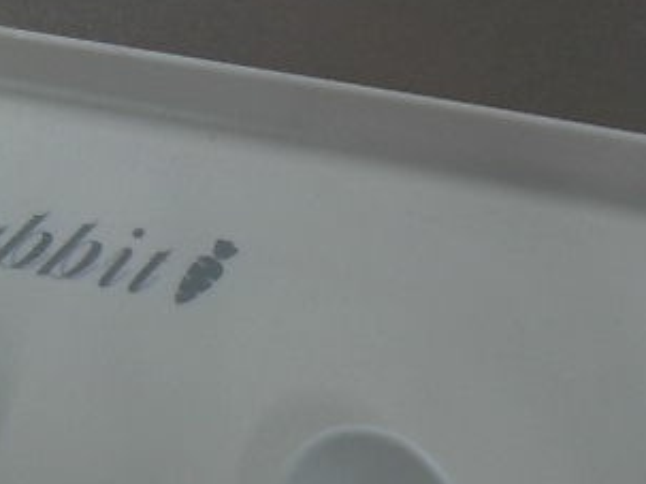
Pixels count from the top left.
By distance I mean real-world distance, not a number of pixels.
Tell me the distance between the spot at column 374, row 252 and the spot at column 137, row 165.
approximately 0.058 m

What's the depth to the spot at column 54, row 355?
approximately 0.210 m

Please verify whether the lens is less than 0.4 m from the spot at column 374, row 252.
yes

If you measured straight from the spot at column 103, row 265 to the spot at column 273, row 261 with a ruler, what would you get?
approximately 0.036 m

Quick check: how far is the spot at column 54, row 355 from the spot at column 595, row 37?
approximately 0.142 m

Estimate depth: the spot at column 137, row 165.
approximately 0.231 m

